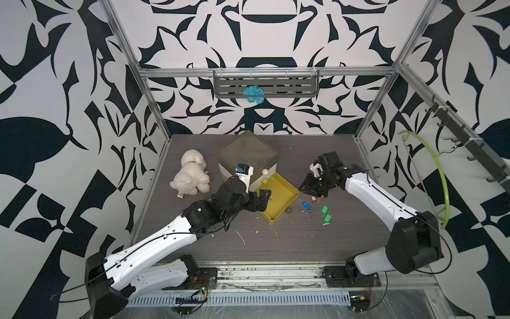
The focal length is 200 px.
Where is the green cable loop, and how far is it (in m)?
(445, 218), 0.652 m
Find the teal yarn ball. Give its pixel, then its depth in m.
(252, 90), 0.927 m
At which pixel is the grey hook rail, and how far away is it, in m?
(446, 119), 0.663 m
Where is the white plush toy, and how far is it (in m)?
(193, 174), 0.924 m
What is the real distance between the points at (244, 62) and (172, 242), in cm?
80.3
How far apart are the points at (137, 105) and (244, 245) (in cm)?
80.8
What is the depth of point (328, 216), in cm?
91.1
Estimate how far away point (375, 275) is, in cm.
75.3
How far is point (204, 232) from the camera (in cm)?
48.9
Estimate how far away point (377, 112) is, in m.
1.110
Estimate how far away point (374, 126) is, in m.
1.134
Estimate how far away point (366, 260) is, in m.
0.603
